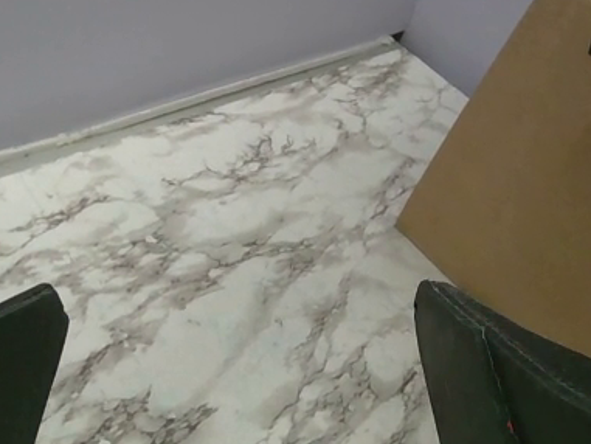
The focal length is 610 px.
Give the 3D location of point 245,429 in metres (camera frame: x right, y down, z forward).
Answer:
(-0.040, 0.168, 0.491)

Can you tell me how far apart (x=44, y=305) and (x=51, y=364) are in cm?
1.6

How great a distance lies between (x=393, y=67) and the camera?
88.2 centimetres

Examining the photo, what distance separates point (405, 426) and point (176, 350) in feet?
0.678

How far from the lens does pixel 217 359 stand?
525 mm

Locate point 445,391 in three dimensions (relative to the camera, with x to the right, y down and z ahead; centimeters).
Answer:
(3.2, 3.6, 12.9)

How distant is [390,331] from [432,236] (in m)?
0.114

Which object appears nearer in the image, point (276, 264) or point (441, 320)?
point (441, 320)

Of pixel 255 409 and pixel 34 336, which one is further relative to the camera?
pixel 255 409

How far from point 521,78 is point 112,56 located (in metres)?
0.415

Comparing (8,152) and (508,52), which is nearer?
(508,52)

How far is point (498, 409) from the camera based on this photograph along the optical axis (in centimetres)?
10.0

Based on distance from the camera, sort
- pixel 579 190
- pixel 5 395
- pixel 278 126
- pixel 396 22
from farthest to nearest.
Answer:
pixel 396 22 → pixel 278 126 → pixel 579 190 → pixel 5 395

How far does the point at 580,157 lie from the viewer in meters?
0.461

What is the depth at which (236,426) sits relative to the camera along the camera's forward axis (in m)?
0.490

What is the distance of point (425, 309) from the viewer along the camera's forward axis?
5.68 inches

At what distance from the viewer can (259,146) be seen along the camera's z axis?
2.345 feet

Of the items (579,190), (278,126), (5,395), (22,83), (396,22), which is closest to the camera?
(5,395)

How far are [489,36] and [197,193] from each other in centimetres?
49.1

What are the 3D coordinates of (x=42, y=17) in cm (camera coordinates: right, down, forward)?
(-24.1, -19.4, 56.6)

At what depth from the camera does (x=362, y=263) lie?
629mm

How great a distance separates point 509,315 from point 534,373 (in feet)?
1.759

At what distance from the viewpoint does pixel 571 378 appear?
0.288ft
